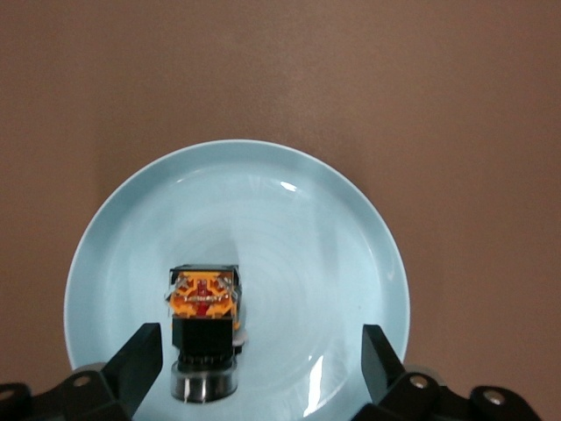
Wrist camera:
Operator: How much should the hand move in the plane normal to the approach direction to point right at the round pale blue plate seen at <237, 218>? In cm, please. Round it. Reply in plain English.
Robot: The in-plane displacement from the gripper axis to the round pale blue plate seen at <237, 218> amounts to 2 cm to the left and 6 cm up.
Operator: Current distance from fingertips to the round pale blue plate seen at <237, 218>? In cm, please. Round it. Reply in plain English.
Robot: The Euclidean distance from the gripper fingertips to the round pale blue plate seen at <237, 218> is 7 cm.
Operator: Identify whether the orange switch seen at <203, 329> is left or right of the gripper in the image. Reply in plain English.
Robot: The orange switch seen at <203, 329> is positioned to the gripper's left.
